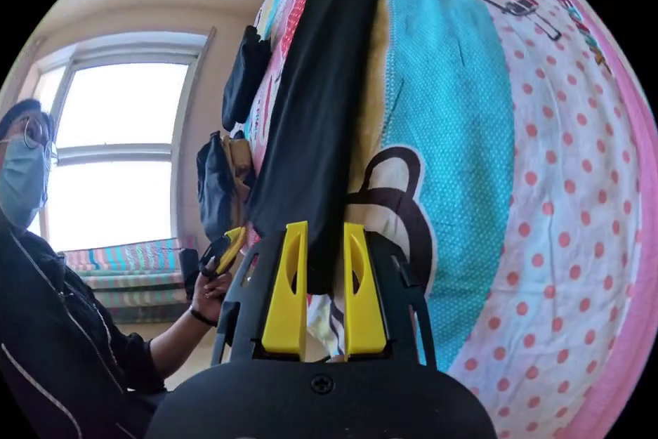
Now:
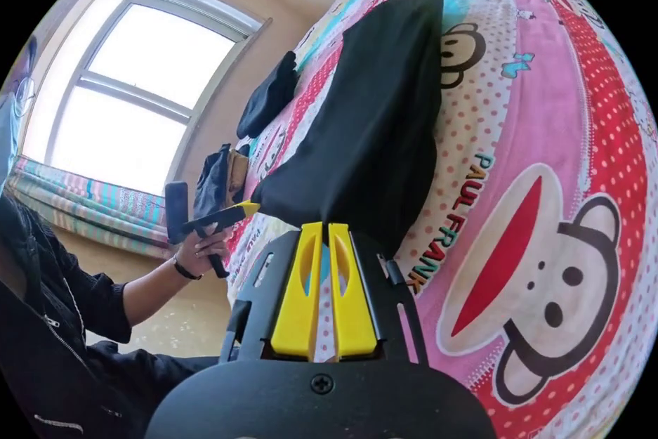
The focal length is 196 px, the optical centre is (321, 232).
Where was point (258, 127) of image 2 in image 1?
[244, 107]
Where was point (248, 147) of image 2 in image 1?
[241, 132]
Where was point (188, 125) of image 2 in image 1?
[172, 160]
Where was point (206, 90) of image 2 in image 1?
[178, 118]
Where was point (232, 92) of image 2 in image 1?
[204, 108]
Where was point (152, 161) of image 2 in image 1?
[148, 211]
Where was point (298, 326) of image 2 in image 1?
moved
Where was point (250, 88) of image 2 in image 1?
[221, 97]
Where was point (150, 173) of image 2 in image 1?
[151, 224]
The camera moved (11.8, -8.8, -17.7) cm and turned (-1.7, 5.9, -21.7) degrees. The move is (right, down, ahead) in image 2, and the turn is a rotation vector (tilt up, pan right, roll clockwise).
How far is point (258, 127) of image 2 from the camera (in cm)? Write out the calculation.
Same point in image 1: (244, 107)
Lens distortion: too large to triangulate
Depth by eye ≈ 64.8 cm
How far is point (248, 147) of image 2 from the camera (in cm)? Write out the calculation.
Same point in image 1: (241, 132)
Lens distortion: too large to triangulate
Depth by eye ≈ 70.0 cm
